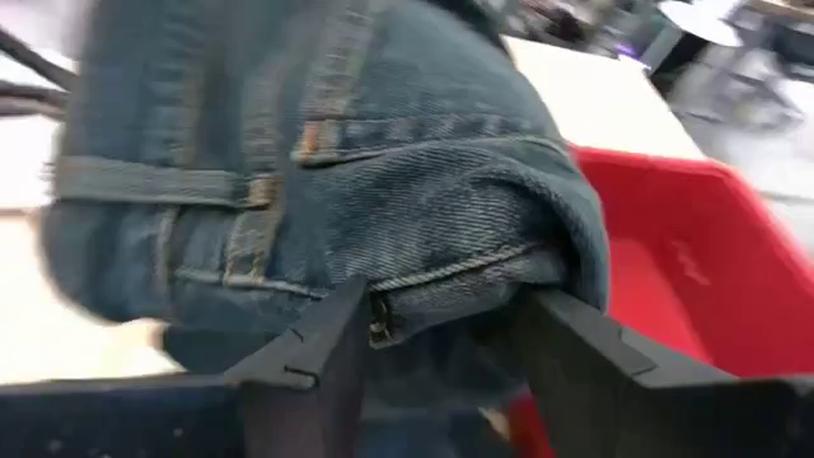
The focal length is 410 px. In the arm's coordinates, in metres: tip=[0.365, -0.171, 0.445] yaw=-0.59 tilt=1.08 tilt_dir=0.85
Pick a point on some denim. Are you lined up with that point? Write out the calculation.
Denim: at (312, 140)
Spot straight below the gripper: (444, 299)
Gap right in the image ≈ -0.041 m
Gap up in the image ≈ 0.036 m
Image right, in the arm's axes = (cos(yaw), sin(yaw)) = (cos(-0.59), sin(-0.59)) = (0.831, -0.556)
Image up, in the arm's axes = (-sin(yaw), cos(yaw)) = (0.556, 0.831)
Move = gap right × image right + gap up × image up = -0.041 × (0.831, -0.556) + 0.036 × (0.556, 0.831) = (-0.014, 0.053) m
Goal = tip + move = (0.365, -0.171) + (-0.014, 0.053) = (0.351, -0.118) m
Length of the move = √((-0.014)² + 0.053²) = 0.055 m
Lined up (within 0.02 m)? 0.055 ≥ 0.02, so no
